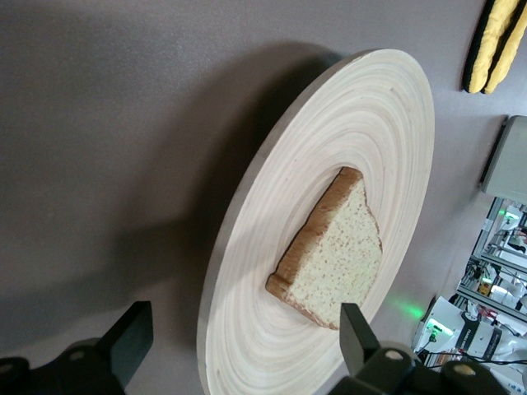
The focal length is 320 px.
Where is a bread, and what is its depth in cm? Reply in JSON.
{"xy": [328, 267], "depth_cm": 26.4}
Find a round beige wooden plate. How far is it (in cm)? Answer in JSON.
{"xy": [363, 117], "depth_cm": 24.2}
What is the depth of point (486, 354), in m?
1.017
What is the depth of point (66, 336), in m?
0.151
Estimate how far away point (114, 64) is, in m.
0.128
